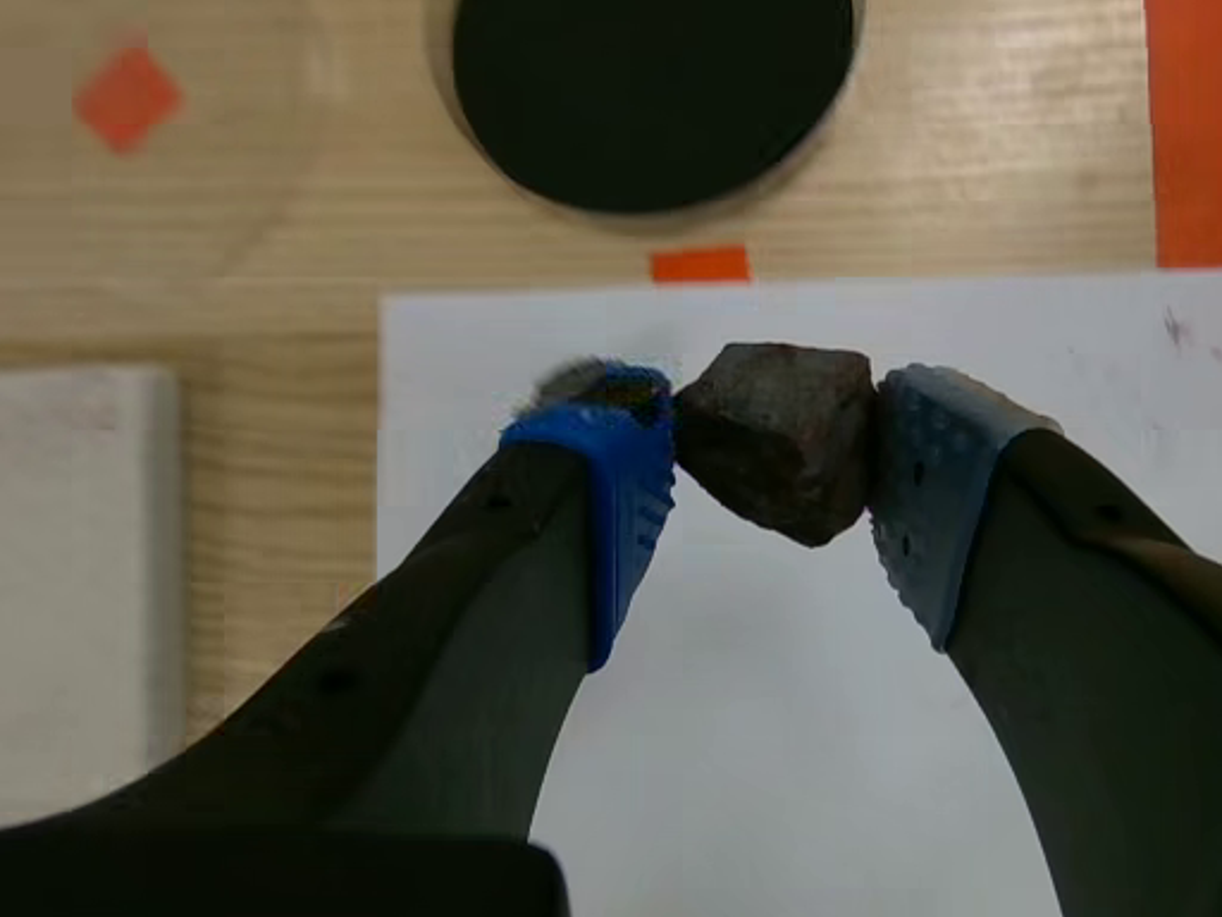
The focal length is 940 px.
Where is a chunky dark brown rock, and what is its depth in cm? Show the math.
Location: (774, 421)
Endpoints: (676, 437), (869, 449)
Apparent size = √((869 - 676)² + (449 - 437)²) = 193 px
Physical size ≈ 2.7 cm
Distance = focal length · physical size / apparent size = 940 · 2.7 / 193 = 13.2 cm
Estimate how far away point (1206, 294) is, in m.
0.18
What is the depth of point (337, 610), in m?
0.19
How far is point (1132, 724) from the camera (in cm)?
8.3
